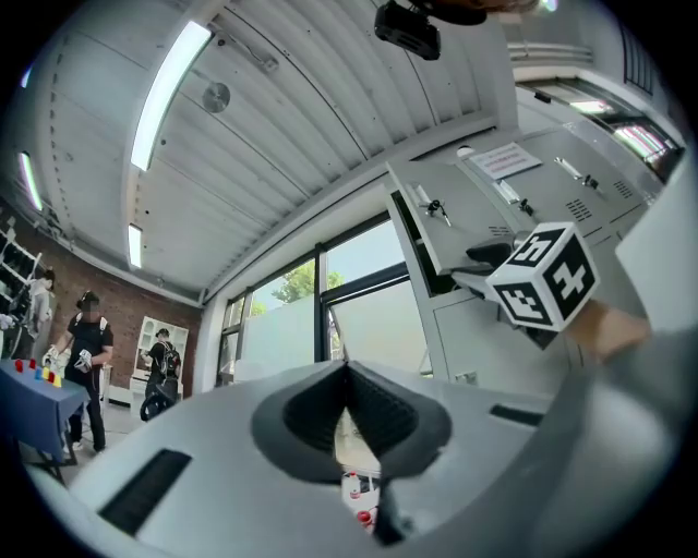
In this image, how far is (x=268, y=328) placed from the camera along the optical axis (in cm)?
198.6

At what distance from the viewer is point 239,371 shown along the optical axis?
39.54 inches

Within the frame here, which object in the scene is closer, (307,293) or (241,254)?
(307,293)

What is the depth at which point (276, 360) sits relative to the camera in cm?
170.1

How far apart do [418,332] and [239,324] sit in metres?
2.744

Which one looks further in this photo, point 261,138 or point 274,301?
point 274,301

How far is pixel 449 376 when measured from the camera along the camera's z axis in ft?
0.902

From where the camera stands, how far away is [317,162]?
136.1 centimetres

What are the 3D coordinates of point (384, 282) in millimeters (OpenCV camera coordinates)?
(284, 36, 1274)

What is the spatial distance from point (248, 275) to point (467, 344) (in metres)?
2.772

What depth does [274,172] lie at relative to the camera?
137.2 cm

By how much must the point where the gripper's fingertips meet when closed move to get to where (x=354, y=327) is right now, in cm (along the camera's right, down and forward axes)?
(4.9, 37.4, 127.5)

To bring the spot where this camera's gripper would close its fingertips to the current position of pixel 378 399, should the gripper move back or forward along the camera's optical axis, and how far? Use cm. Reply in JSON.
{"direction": "back", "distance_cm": 3.9}

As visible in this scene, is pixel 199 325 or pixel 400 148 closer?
pixel 400 148

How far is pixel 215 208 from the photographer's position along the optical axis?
1561 millimetres

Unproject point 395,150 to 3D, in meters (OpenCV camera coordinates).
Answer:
(0.414, -1.125, 1.209)

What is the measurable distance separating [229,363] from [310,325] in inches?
81.70

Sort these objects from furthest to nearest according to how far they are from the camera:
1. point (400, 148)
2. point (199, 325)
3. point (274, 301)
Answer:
point (199, 325), point (274, 301), point (400, 148)

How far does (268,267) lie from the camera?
2.235 meters

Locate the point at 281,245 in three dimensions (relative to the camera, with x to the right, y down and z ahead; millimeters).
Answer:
(-801, -393, 1886)

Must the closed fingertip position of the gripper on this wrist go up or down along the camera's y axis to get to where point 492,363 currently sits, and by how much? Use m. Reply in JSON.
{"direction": "down", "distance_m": 0.114}

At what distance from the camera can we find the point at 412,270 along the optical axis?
413 mm

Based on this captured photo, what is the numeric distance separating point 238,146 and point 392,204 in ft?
5.079

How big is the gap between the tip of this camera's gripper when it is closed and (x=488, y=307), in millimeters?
332

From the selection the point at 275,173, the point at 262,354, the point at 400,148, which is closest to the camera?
the point at 400,148

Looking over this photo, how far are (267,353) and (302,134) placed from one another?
2361mm

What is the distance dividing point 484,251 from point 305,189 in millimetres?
1781
